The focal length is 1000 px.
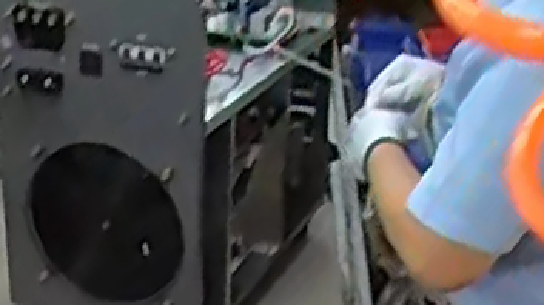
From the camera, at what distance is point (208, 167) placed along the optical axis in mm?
1118

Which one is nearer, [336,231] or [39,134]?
[39,134]

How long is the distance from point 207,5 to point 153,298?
41.8 centimetres

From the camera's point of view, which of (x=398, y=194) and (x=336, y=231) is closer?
(x=398, y=194)

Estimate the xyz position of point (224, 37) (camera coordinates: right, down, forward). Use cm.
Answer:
(-6.3, -15.1, 132.5)

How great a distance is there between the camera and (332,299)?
1.373 metres

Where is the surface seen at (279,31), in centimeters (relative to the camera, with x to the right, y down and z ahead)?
(1.0, -15.7, 131.8)

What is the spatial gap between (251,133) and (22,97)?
322 millimetres

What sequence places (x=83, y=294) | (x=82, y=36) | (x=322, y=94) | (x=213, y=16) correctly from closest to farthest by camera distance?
(x=82, y=36) → (x=83, y=294) → (x=213, y=16) → (x=322, y=94)

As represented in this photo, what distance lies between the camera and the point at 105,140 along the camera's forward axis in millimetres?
1116

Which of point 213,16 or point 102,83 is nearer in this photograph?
point 102,83

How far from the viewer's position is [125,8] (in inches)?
40.94

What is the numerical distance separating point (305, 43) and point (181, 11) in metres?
0.456

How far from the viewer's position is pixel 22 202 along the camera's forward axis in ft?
3.918

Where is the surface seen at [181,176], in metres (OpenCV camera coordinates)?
(-0.098, 0.026, 1.079)

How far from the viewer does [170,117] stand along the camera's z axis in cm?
106.5

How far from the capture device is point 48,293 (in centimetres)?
123.5

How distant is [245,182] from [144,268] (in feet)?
0.800

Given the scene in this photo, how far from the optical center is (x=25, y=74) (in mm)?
1119

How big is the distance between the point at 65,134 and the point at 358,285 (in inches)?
19.85

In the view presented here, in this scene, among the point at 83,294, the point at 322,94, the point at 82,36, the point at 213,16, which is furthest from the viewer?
the point at 322,94

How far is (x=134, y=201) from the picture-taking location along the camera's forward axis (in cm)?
112.7

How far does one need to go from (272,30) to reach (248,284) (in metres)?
0.342
